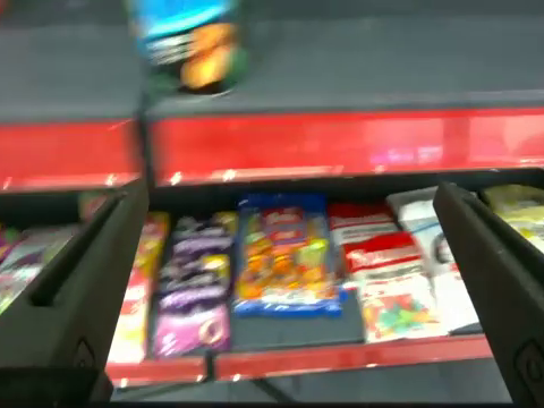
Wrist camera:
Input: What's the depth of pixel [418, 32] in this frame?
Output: 0.319 m
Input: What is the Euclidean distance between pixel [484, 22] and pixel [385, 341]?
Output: 0.420 m
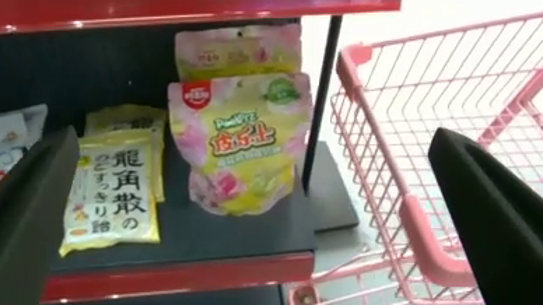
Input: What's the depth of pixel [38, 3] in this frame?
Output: 0.266 m
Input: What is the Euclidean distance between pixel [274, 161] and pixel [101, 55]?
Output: 0.306 m
